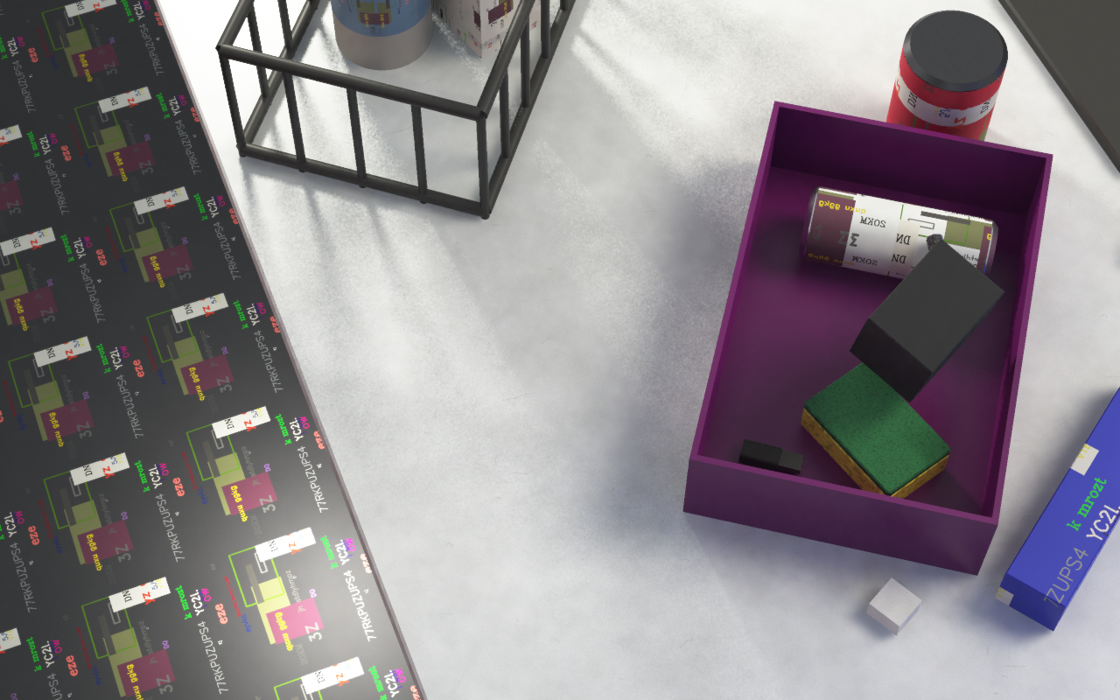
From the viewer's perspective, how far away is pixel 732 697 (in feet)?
4.453

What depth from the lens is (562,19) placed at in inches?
64.34

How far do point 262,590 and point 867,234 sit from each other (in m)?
1.054

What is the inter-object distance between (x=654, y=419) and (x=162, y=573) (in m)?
1.020

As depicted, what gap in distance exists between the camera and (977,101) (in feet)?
4.902

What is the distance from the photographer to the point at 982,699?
1357 millimetres

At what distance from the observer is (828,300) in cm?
151.1

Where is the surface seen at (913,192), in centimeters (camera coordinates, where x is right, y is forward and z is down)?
(26.1, 155.9, -11.6)

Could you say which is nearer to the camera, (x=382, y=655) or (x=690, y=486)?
(x=690, y=486)

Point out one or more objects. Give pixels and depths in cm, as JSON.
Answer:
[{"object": "box", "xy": [925, 320], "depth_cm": 134.9}, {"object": "block", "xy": [893, 606], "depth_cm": 137.5}]

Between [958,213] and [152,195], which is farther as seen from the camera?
[152,195]

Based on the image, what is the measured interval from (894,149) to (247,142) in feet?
1.565

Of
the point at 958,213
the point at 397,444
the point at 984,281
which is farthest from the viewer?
the point at 958,213

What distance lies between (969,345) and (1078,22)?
309mm

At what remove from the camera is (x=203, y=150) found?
103.51 inches

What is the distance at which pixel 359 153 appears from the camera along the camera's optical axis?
1.528 m

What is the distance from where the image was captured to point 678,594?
139.5 cm

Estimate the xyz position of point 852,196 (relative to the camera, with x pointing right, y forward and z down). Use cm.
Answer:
(20.8, 149.8, -10.9)
